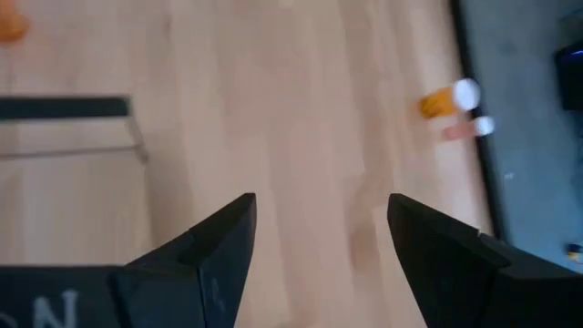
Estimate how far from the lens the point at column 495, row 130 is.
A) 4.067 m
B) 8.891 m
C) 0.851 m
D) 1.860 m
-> D
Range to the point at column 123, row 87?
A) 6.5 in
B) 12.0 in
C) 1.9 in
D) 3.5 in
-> B
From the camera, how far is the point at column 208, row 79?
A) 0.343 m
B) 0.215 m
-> A
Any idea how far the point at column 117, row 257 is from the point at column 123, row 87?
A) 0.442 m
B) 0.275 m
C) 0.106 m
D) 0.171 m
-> D
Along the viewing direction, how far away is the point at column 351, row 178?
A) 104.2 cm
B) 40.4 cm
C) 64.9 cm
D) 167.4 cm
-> B
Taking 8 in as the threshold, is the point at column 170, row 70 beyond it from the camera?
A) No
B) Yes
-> B
